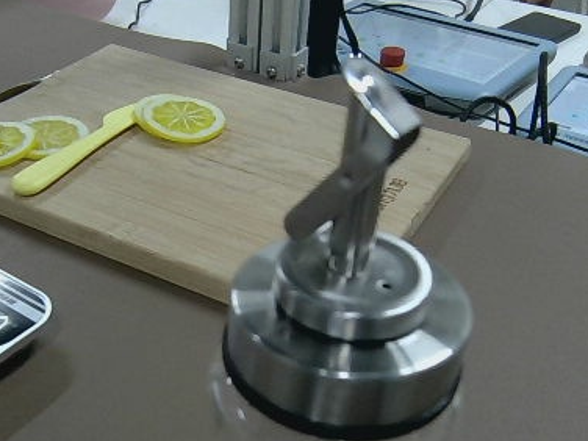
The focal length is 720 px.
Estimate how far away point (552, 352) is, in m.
0.382
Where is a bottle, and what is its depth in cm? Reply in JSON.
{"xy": [338, 368], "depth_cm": 13.6}
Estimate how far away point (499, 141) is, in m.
0.560
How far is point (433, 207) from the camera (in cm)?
48.5
